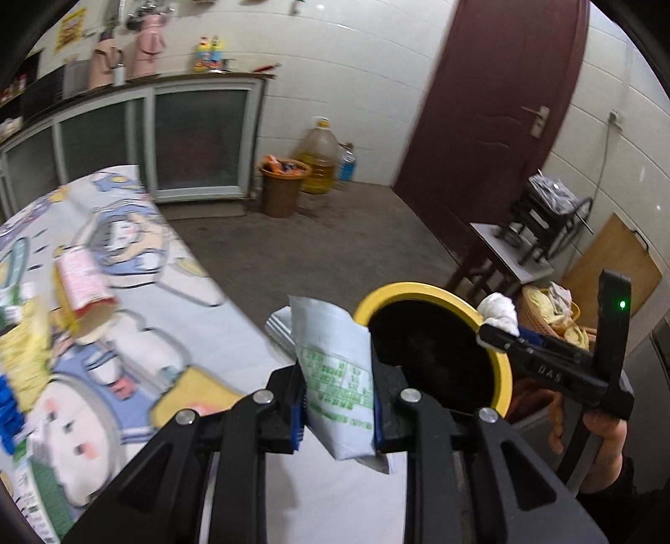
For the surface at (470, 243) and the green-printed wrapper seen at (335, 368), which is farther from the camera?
the surface at (470, 243)

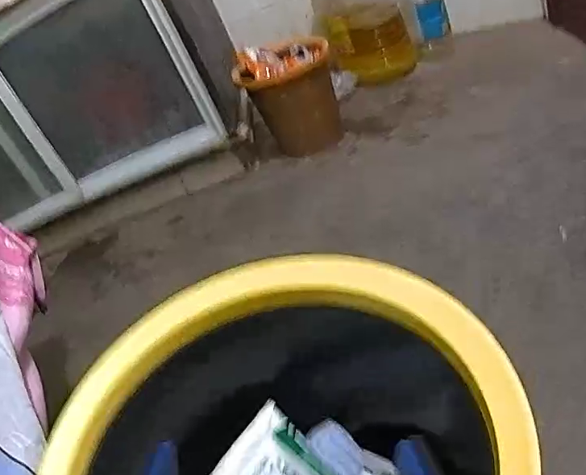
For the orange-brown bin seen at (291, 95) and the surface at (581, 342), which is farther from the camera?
the orange-brown bin seen at (291, 95)

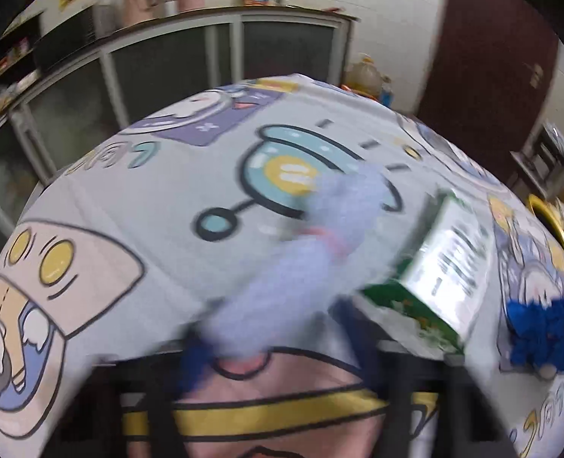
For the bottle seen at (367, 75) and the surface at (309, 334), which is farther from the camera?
the bottle seen at (367, 75)

